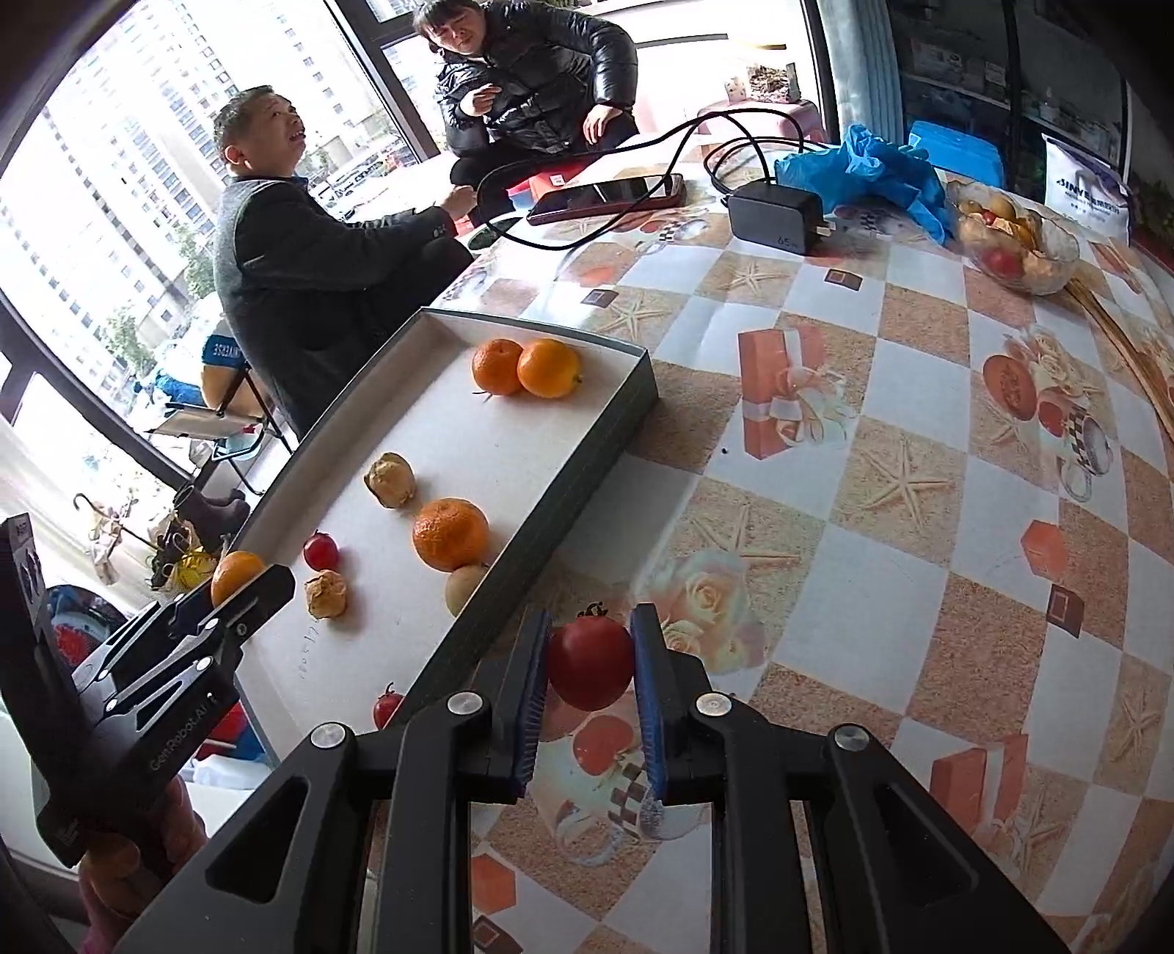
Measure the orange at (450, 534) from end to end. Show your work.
Real size ≈ 3.5 cm
Opposite edges: (450, 497), (450, 572)
Size in the image = 572 - 497 = 75 px
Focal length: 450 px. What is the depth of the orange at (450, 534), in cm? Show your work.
Depth = focal length × real size / size in the image = 450 × 3.5 / 75 = 21.0 cm
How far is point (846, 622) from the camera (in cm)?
15.6
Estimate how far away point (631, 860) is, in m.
0.134
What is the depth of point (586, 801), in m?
0.152
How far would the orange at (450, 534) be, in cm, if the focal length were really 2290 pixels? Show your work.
Depth = focal length × real size / size in the image = 2290 × 3.5 / 75 = 106.9 cm
